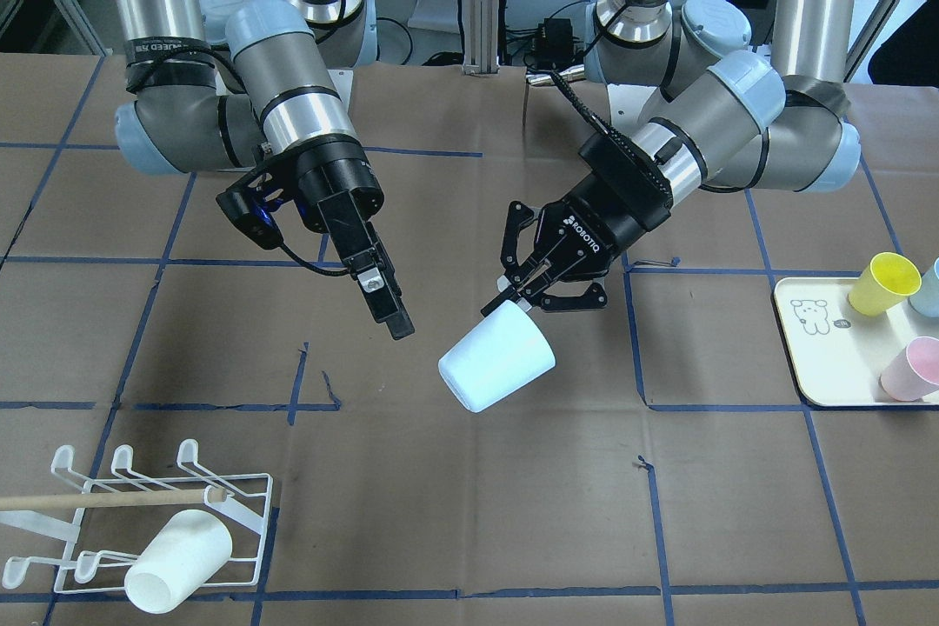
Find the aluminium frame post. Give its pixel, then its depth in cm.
(480, 17), 109.2 cm
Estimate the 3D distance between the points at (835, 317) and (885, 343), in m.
0.082
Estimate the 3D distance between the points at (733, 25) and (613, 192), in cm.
58.9
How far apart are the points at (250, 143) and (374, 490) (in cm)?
44.5
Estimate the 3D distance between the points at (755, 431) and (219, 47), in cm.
97.5
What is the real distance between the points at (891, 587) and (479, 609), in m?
0.518
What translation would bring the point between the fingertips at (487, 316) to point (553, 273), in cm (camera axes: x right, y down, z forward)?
6.0, -3.9, -1.6
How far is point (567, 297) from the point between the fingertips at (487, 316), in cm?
7.5
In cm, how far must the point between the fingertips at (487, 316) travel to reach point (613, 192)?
15.7
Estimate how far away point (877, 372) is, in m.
0.905
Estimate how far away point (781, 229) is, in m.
1.041
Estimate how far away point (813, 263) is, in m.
1.002
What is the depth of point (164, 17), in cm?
59.4
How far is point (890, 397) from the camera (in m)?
0.880
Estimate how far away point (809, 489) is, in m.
0.820
